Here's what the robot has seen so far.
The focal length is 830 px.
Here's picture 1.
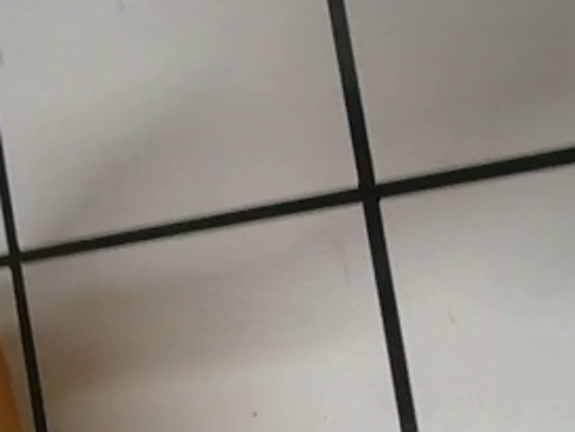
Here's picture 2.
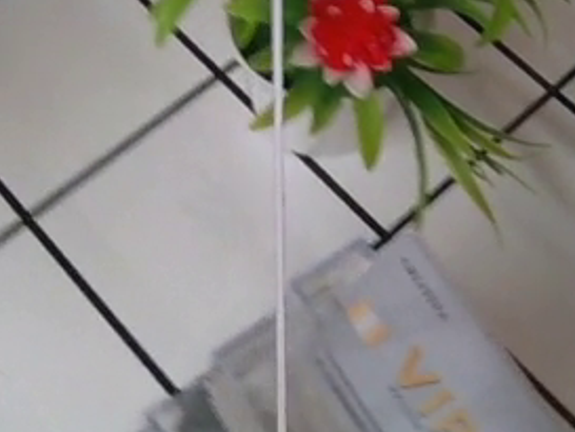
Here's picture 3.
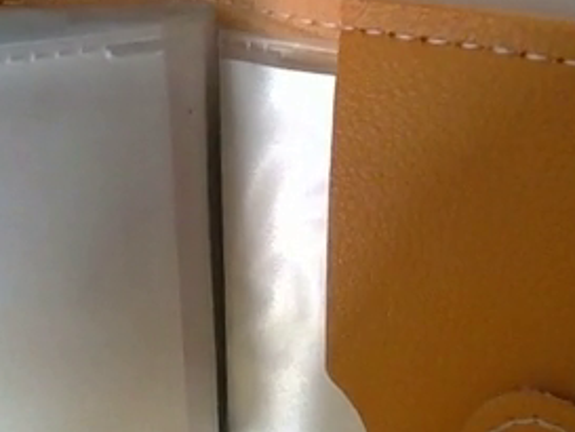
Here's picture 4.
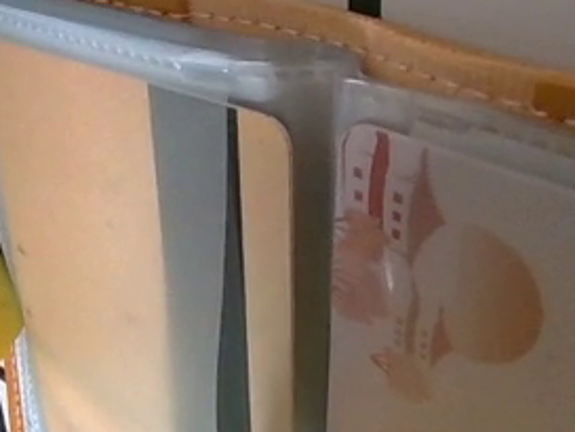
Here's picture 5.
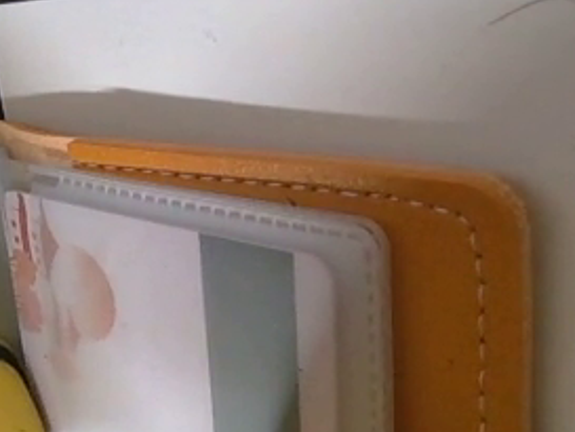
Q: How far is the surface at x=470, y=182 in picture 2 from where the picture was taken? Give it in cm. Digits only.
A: 26.8
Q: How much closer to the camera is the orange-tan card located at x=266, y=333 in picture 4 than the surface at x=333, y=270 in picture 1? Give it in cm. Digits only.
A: 10.1
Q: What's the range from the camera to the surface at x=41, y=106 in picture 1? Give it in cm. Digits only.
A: 21.7
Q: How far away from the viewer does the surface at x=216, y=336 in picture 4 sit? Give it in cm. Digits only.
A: 9.4
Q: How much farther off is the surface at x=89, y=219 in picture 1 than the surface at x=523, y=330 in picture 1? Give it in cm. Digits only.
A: 3.7
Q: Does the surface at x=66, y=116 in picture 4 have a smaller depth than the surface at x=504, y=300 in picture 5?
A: nope
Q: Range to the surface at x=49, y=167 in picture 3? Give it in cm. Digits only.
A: 8.1
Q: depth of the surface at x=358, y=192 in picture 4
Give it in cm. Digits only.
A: 7.7
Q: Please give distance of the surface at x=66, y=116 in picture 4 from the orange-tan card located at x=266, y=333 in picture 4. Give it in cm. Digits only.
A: 3.7
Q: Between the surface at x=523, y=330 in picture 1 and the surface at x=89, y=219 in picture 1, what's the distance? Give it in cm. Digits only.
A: 10.9
